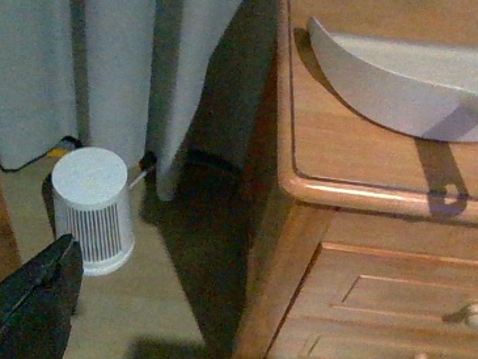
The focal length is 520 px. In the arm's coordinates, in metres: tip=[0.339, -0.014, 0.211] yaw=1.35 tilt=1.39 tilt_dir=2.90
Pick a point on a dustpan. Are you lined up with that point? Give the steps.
Dustpan: at (423, 89)
Where the gripper would land if lowered vertically: below the image
Offset right in the image ≈ 0.155 m
Offset up in the image ≈ 0.279 m
Image right, in the arm's axes = (cos(yaw), sin(yaw)) = (cos(1.35), sin(1.35)) = (0.219, 0.976)
Image up, in the arm's axes = (-sin(yaw), cos(yaw)) = (-0.976, 0.219)
Move = offset right · image right + offset up · image up = 0.155 · (0.219, 0.976) + 0.279 · (-0.976, 0.219) = (-0.238, 0.212) m
Target = tip + move = (0.339, -0.014) + (-0.238, 0.212) = (0.101, 0.198) m
Distance to move = √((-0.238)² + 0.212²) = 0.319 m
Lined up (within 0.02 m)? 0.319 ≥ 0.02, so no
